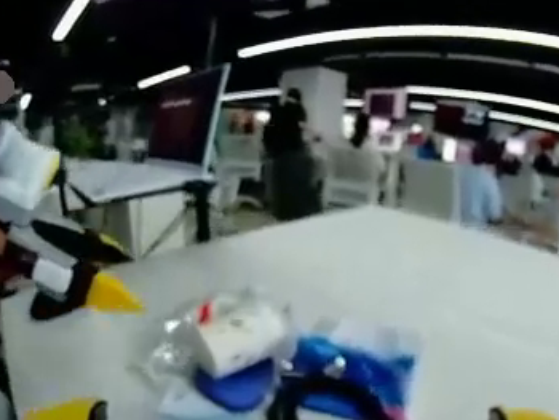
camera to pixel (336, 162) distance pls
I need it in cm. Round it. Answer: about 300 cm
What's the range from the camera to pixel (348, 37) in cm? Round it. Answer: about 409 cm
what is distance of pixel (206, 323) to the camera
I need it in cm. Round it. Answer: about 31 cm
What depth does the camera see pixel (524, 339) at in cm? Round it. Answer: about 37 cm
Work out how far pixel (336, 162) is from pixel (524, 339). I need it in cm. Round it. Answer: about 270 cm
